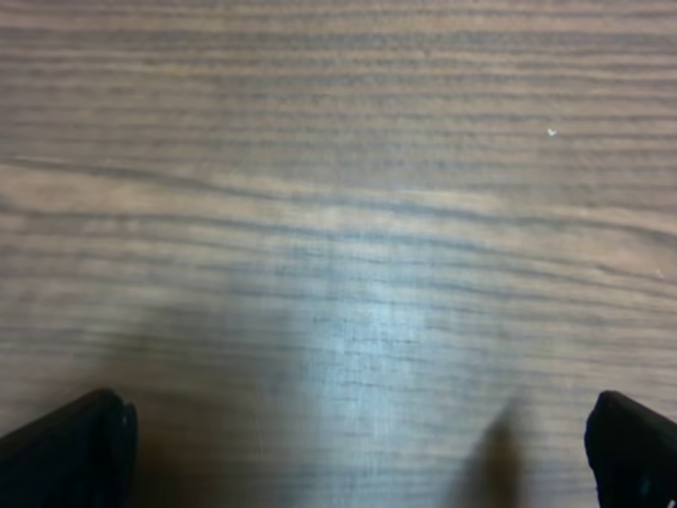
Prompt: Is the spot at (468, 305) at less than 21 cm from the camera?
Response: yes

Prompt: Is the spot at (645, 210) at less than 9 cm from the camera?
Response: no

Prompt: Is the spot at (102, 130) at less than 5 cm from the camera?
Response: no

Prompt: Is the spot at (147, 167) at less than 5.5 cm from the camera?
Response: no

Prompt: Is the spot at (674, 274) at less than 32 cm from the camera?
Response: yes

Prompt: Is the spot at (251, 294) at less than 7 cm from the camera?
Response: no

